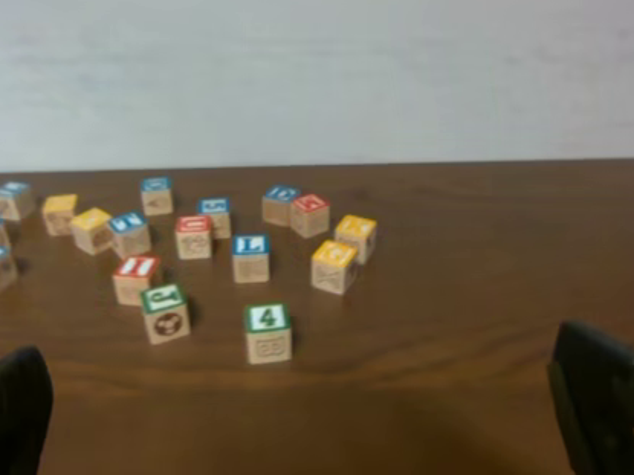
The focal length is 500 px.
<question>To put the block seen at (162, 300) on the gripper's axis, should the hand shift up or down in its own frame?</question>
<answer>Down.</answer>
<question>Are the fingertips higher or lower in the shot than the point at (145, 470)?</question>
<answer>Higher.</answer>
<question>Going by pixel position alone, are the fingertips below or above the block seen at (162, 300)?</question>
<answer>Below.</answer>
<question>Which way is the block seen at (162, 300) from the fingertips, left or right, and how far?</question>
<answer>Left by 0.094 m.</answer>
